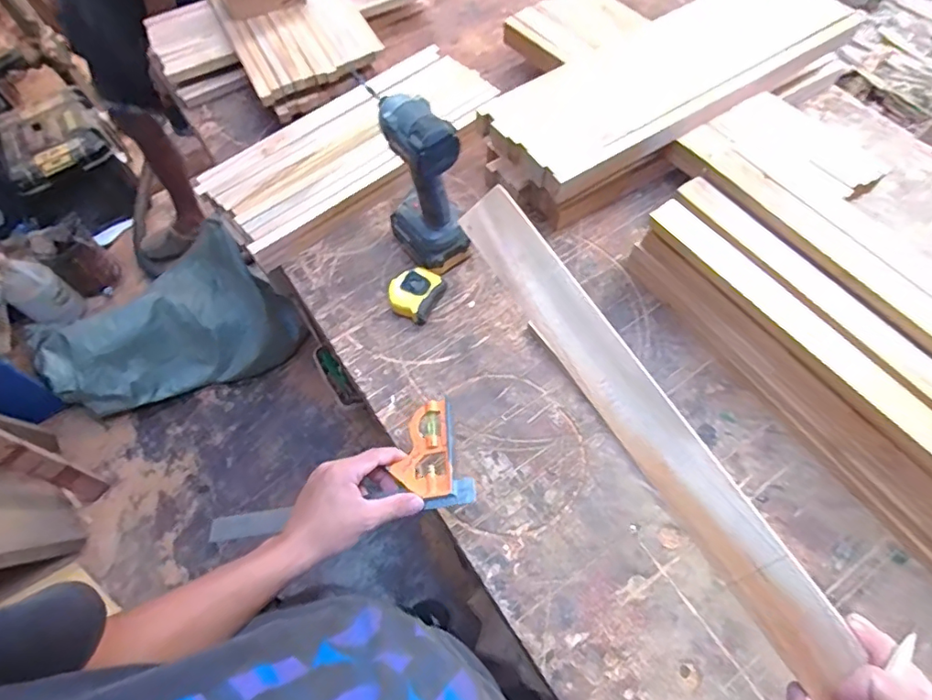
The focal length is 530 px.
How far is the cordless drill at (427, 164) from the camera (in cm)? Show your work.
Edges: (354, 72), (442, 273)
Actual span ≈ 29.4 cm
Span in pixels = √((442 − 354)² + (273 − 72)²) = 219 px
Depth = focal length × actual span / span in pixels = 530 × 29.4 / 219 = 71.2 cm
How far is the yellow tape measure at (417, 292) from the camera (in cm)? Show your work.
Edges: (426, 268), (401, 316)
Actual span ≈ 7.5 cm
Span in pixels = √((426 − 401)² + (316 − 268)²) = 54 px
Depth = focal length × actual span / span in pixels = 530 × 7.5 / 54 = 73.6 cm
